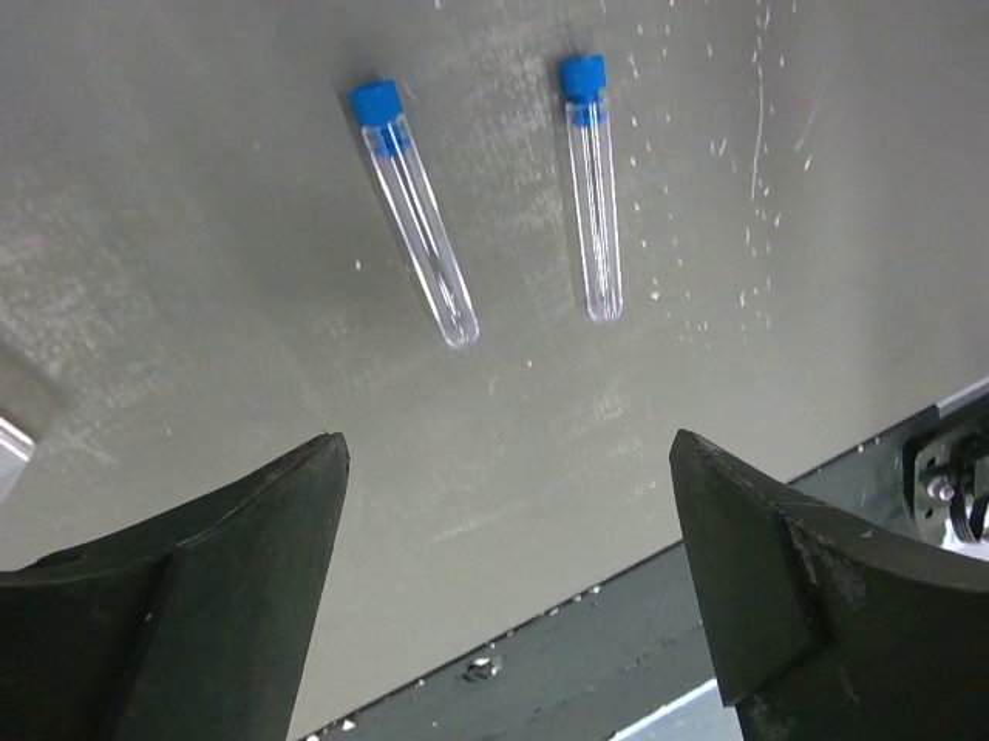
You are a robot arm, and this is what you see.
width of the blue-capped tube at x=376, y=101 in scene - 1.3 centimetres
estimated depth of the blue-capped tube at x=376, y=101 - 16.3 centimetres
the blue-capped tube at x=376, y=101 span - 8.9 centimetres
